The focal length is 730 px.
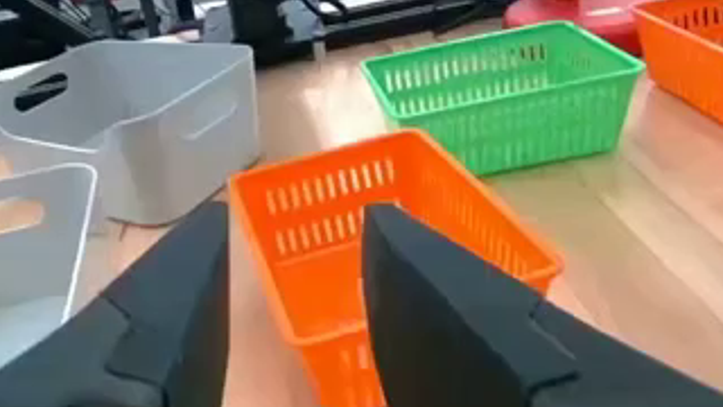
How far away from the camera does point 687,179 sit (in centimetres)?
46.0

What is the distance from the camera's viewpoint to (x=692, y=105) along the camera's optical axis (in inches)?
20.93

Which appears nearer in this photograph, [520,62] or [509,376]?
[509,376]

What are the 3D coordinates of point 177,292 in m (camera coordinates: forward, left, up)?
(0.075, 0.019, -0.009)

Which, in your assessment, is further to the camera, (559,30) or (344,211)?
(559,30)

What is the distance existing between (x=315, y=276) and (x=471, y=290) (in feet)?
1.098

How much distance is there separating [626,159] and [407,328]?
43.1cm

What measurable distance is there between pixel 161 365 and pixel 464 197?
0.326m

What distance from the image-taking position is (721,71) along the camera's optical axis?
19.23 inches

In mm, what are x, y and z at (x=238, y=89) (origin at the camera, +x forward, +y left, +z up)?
(502, 87, 80)

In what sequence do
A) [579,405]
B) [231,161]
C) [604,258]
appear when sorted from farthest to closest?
1. [231,161]
2. [604,258]
3. [579,405]

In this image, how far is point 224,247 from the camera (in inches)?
3.57

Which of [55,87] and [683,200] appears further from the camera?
[55,87]

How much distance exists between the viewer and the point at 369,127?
575 millimetres

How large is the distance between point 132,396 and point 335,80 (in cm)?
63.0

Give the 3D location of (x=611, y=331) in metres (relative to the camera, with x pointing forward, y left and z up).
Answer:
(0.355, -0.107, -0.055)

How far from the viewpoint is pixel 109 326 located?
0.219 feet

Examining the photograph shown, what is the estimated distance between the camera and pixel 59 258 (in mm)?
406

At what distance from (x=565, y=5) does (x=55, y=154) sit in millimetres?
459

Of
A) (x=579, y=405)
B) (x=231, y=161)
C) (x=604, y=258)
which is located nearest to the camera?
(x=579, y=405)

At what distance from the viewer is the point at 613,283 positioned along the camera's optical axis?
1.264ft

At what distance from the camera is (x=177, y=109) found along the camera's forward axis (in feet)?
1.471

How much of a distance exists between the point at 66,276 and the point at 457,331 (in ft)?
1.261
